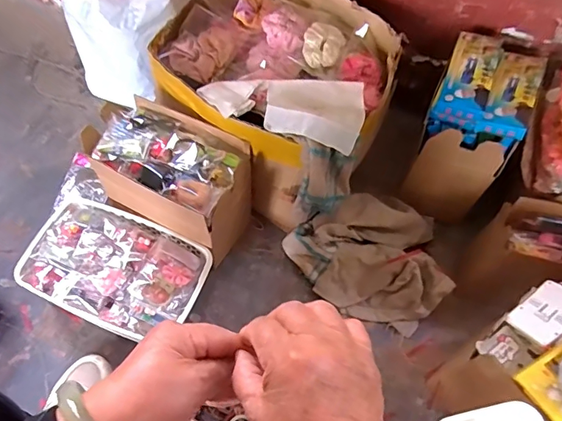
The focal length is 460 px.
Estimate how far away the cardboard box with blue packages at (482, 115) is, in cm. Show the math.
Endpoints: (503, 41), (432, 218)
Physical size: about 34.3 cm
Apparent size = sqrt((503 - 432)^2 + (218 - 41)^2) = 191 px
Depth = focal length * physical size / apparent size = 460 * 34.3 / 191 = 82.6 cm
